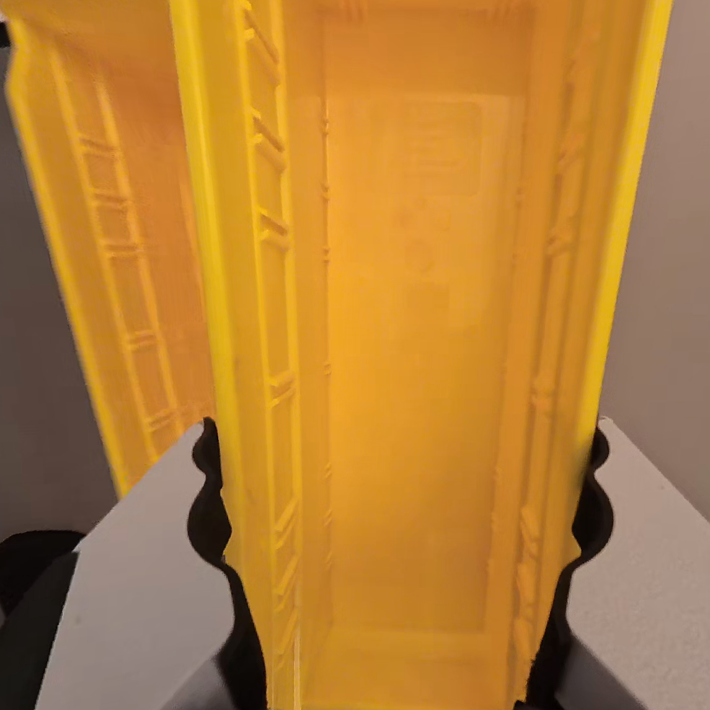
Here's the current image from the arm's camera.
Give me the depth of the surface at <325, 253>. Report lengths in centimetres. 21 cm
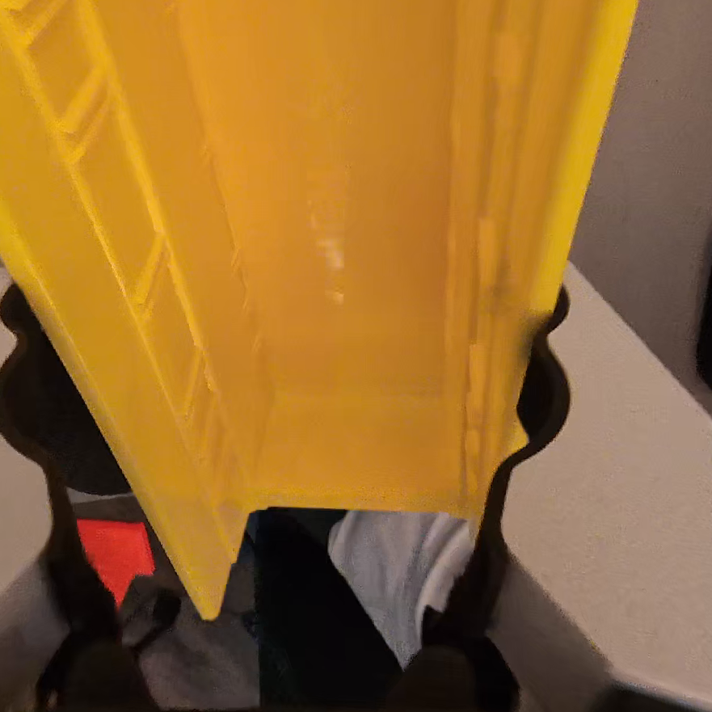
Give me the depth of the surface at <303, 473>. Report lengths in centimetres. 28 cm
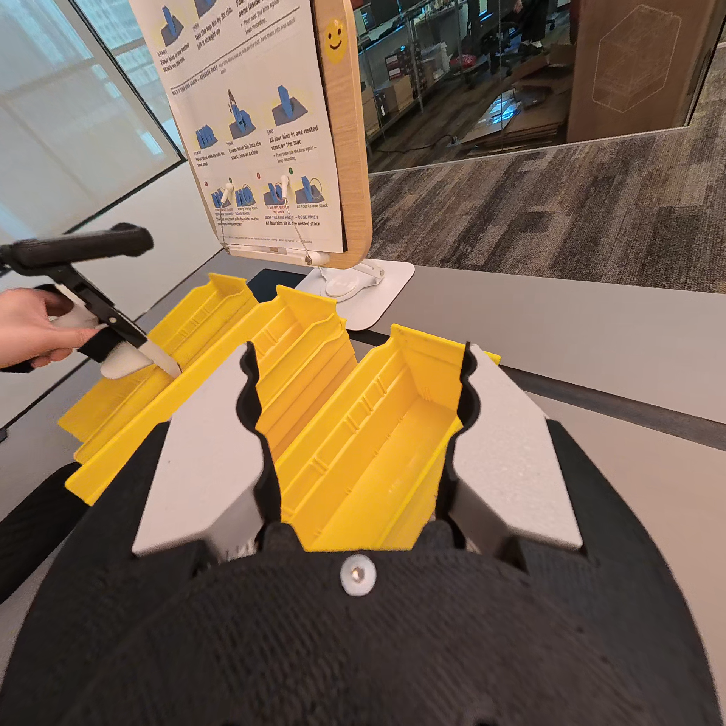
Give me the depth of the surface at <199, 263>. Report lengths in centimetres. 291 cm
